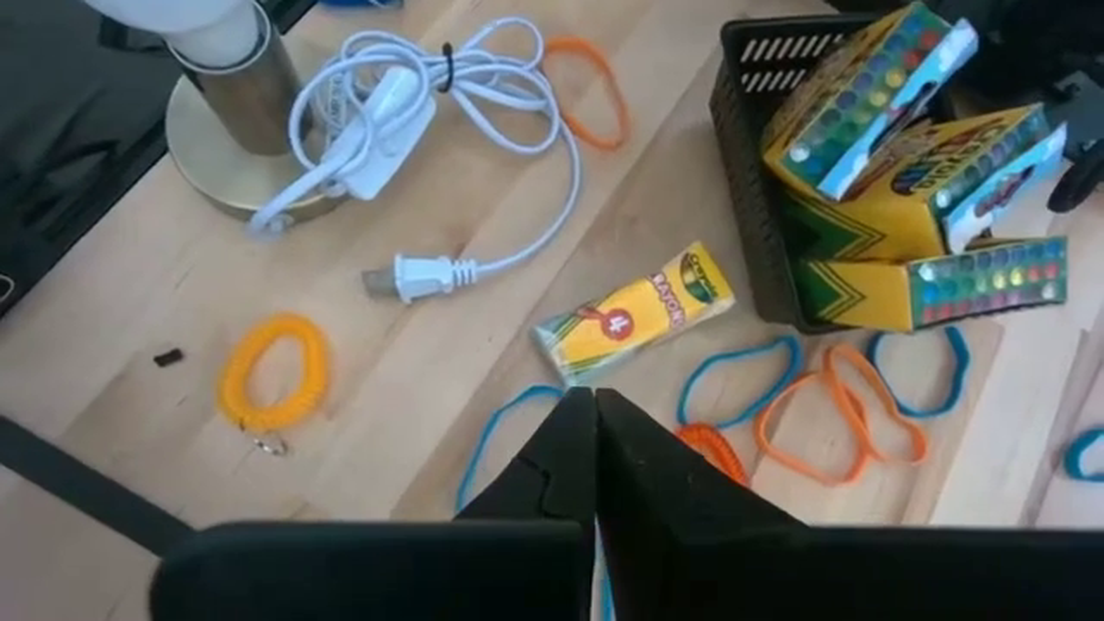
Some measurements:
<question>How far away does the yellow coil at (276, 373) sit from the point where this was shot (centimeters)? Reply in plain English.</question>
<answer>In camera coordinates, the yellow coil at (276, 373) has a depth of 26.0 centimeters.</answer>
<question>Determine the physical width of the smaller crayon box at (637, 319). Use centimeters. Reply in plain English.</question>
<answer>Measured across, the smaller crayon box at (637, 319) comes to 3.0 centimeters.</answer>
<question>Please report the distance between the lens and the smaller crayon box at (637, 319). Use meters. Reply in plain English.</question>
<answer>The smaller crayon box at (637, 319) sits 0.266 meters from the camera.</answer>
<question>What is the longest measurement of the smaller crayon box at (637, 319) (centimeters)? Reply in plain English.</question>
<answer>At full length, the smaller crayon box at (637, 319) measures close to 9.4 centimeters.</answer>
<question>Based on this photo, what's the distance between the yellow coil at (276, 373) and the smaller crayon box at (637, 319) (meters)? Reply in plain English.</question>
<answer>The Euclidean distance from the yellow coil at (276, 373) to the smaller crayon box at (637, 319) measures 0.171 meters.</answer>
